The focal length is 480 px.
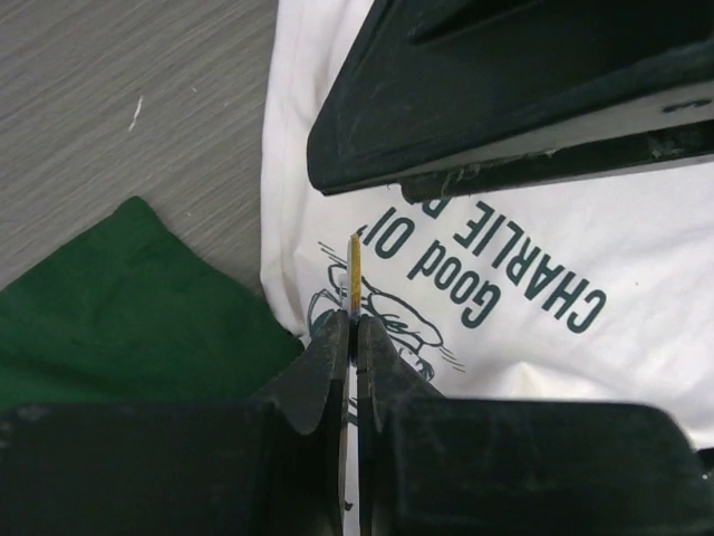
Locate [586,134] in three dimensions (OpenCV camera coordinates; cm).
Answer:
(3.5, -2.0, 7.3)

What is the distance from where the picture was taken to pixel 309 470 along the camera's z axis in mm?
62

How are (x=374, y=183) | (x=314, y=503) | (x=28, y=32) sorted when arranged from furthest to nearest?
(x=28, y=32) > (x=374, y=183) > (x=314, y=503)

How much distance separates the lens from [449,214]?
11.75 inches

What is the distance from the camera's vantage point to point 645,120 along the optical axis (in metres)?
0.066

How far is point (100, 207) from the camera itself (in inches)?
12.42

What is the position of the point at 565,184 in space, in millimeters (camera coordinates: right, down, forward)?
(130, -52, 300)

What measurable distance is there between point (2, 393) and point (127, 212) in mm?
133

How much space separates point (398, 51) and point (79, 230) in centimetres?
29.2

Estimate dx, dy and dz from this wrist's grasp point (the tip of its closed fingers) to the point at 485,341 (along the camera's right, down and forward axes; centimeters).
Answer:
(7.9, 2.5, 13.8)

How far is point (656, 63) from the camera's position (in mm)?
56

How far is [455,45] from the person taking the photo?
8.4cm

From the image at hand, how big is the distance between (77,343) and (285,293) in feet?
0.439

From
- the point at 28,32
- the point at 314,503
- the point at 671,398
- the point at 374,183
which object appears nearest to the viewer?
the point at 314,503

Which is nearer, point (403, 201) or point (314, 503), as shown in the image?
point (314, 503)

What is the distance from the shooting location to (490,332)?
0.288 meters

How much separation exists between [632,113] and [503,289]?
0.235 meters

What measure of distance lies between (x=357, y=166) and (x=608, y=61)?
1.92 inches

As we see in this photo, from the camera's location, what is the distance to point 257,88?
0.322 meters

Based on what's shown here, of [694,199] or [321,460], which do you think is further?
[694,199]

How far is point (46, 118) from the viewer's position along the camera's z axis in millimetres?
326

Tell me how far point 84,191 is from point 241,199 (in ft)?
0.348

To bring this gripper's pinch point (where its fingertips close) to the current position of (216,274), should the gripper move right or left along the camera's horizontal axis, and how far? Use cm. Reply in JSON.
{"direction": "left", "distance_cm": 8.2}

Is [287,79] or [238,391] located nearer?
[238,391]

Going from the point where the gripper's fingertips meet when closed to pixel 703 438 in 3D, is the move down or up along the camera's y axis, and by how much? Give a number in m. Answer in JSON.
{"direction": "down", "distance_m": 0.077}

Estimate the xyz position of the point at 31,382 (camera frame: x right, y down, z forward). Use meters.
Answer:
(-0.199, 0.070, 0.293)

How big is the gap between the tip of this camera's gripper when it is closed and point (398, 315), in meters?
0.141
